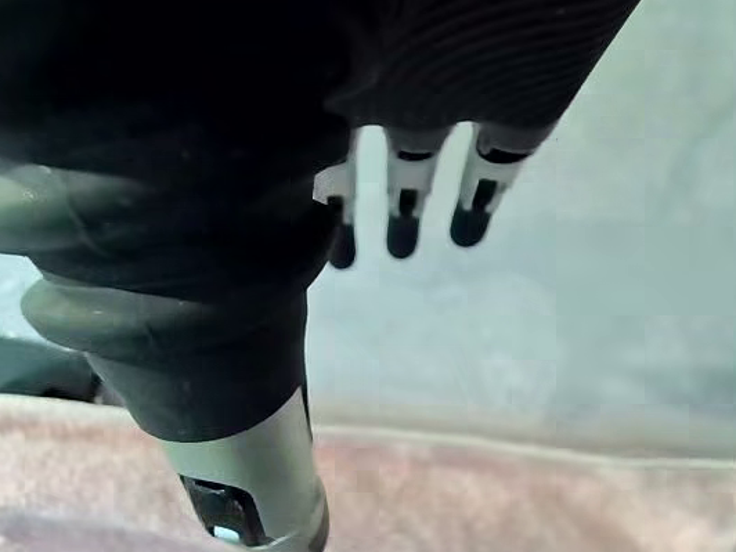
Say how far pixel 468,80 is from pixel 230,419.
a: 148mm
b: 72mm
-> b
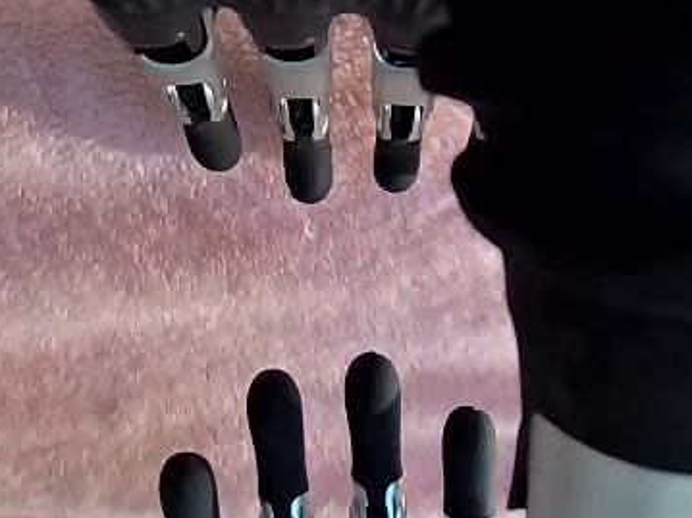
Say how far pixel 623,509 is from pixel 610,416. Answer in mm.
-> 11mm
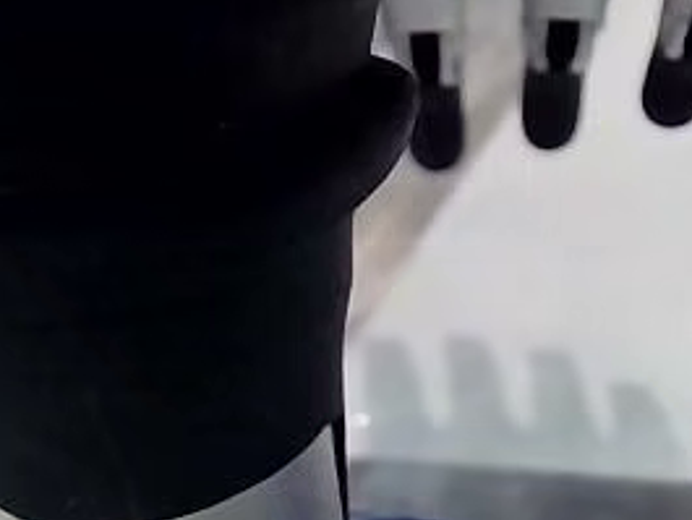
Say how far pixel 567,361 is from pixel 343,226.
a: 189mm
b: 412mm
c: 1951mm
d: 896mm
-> a
